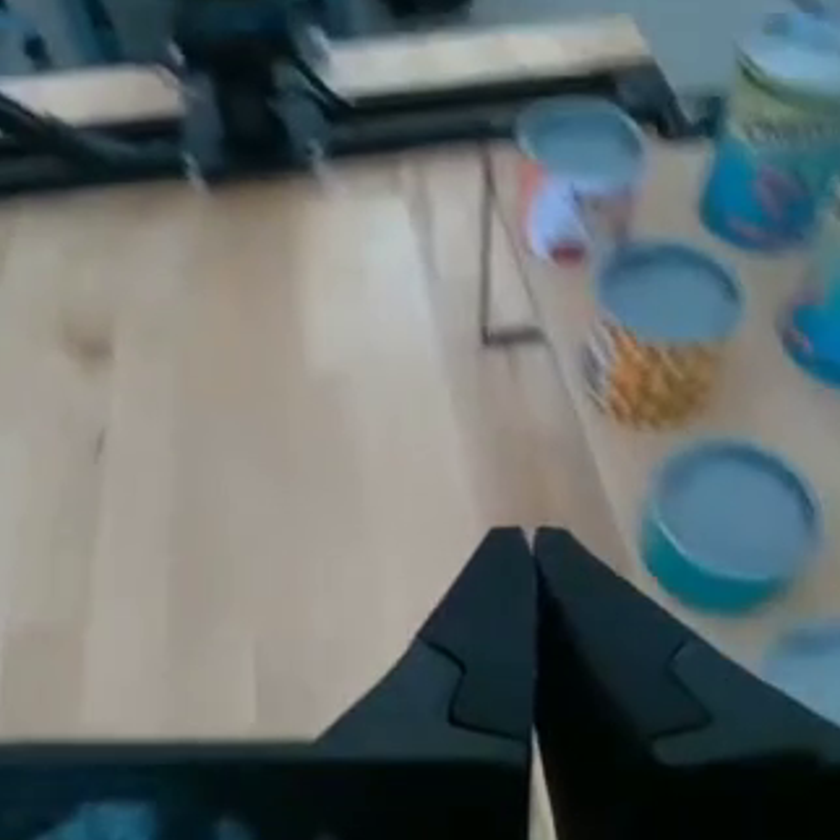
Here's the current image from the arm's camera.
- Need to know how long the yellow-orange can at pixel (671, 301) is before moving on. Use a full sentence.
- Tip to tip, the yellow-orange can at pixel (671, 301) measures about 0.083 m.
- How wide is the yellow-orange can at pixel (671, 301), so I know how far to open the claw? Use a full sentence.
- A grasp on the yellow-orange can at pixel (671, 301) requires a jaw opening of about 0.051 m.
- I need the width of the tuna can at pixel (729, 530). Use a full sentence.
- From the image, the width of the tuna can at pixel (729, 530) is estimated at 0.062 m.
